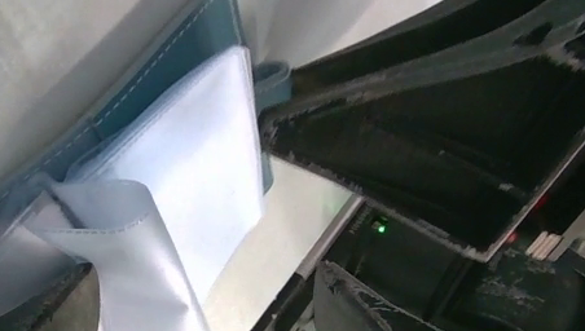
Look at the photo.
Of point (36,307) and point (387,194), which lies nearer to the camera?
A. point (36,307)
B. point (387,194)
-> A. point (36,307)
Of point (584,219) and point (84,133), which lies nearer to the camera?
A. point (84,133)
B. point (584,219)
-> A. point (84,133)
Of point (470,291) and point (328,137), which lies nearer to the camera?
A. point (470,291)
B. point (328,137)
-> B. point (328,137)
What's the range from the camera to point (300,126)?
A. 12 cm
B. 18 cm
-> B. 18 cm
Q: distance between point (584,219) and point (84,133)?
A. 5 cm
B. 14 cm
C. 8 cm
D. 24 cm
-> B. 14 cm
